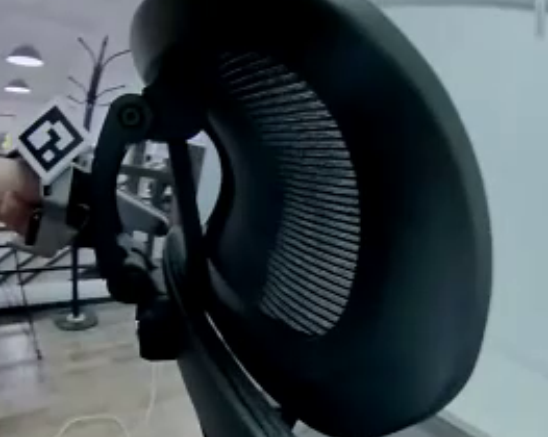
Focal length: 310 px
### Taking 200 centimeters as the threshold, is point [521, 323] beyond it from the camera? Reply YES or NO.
NO.

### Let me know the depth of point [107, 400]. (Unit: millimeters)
About 1265 millimeters.

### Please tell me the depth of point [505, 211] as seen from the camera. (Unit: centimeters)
About 100.4 centimeters.

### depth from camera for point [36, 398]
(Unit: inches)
About 45.3 inches.

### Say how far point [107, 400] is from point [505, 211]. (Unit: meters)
About 1.913 meters.

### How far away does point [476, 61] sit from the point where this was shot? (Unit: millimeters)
About 1148 millimeters.

